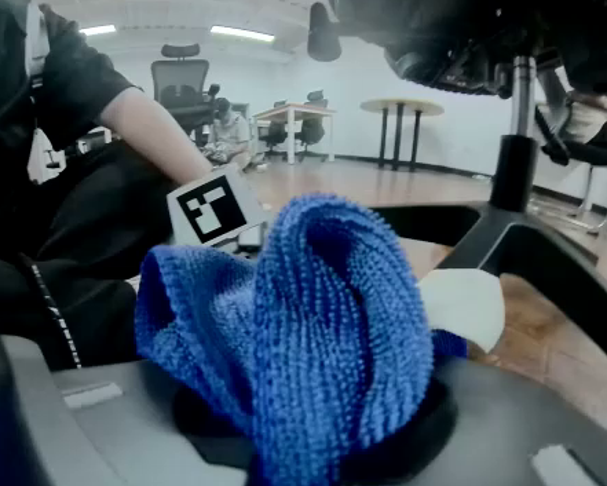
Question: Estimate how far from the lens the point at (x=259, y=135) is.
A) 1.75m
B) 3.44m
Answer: B

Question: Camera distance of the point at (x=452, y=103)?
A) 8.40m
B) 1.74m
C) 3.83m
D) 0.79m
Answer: B

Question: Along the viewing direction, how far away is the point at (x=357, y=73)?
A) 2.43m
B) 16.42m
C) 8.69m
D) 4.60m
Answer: A

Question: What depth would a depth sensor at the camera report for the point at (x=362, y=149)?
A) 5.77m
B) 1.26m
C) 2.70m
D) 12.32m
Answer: C

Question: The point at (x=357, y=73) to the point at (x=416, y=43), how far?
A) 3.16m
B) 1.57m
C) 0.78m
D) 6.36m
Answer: A

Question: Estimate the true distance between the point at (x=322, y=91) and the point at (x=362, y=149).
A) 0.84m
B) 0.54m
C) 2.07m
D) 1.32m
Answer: D

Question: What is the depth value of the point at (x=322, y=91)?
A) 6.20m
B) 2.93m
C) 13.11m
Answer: B

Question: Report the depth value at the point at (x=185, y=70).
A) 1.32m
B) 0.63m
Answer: A

